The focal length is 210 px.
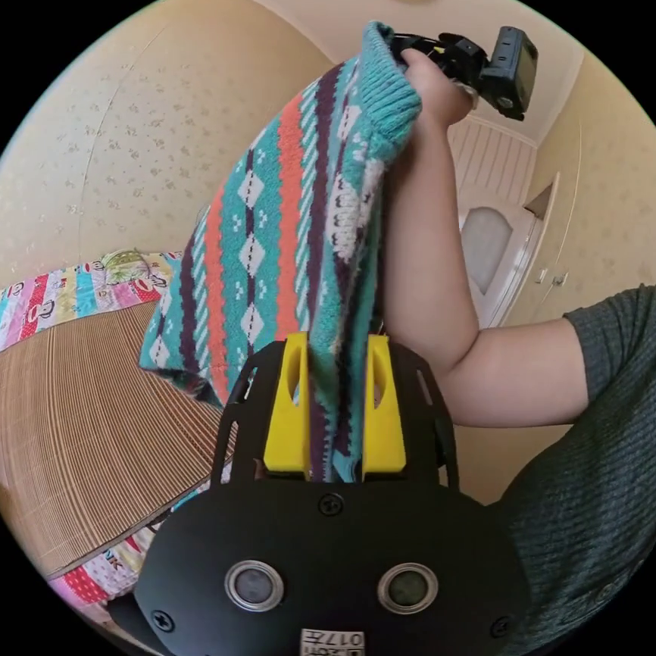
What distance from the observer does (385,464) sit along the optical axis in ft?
0.19

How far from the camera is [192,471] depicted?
0.37m

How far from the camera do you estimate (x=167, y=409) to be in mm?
475

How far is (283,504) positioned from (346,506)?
0.054ft

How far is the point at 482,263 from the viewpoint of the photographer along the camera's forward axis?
2116 millimetres

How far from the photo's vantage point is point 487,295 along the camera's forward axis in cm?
219.4

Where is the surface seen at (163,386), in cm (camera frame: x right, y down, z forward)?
(-50.3, 16.9, 52.8)

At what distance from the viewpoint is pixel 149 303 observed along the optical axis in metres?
0.87

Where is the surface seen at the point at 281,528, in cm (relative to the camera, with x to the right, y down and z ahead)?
(-1.2, 4.9, 3.8)

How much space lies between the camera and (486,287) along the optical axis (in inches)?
85.60

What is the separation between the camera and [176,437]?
0.42m

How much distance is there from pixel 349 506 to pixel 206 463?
53.5cm

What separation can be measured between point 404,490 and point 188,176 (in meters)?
2.13

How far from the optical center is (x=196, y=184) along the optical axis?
54.43 inches

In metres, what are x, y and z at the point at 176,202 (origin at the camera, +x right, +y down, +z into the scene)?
(-1.246, -1.032, 1.340)

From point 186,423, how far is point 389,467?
1.987 feet

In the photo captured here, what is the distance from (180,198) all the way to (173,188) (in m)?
0.11
